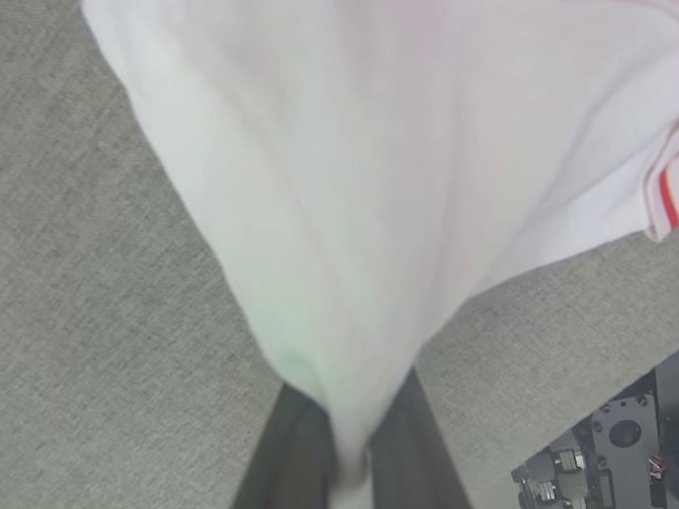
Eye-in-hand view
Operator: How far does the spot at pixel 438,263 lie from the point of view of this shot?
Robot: 0.124 meters
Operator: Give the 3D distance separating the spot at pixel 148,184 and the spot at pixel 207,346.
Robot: 0.051 meters
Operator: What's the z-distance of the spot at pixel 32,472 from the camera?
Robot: 0.170 meters
